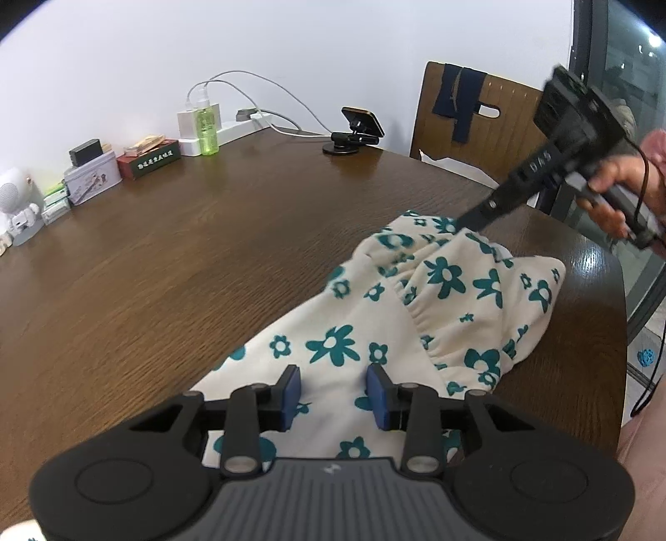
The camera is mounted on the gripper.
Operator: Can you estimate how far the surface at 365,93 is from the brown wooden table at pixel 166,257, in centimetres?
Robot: 90.8 cm
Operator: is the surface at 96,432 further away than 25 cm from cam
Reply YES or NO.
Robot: NO
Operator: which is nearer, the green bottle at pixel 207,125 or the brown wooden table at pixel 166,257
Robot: the brown wooden table
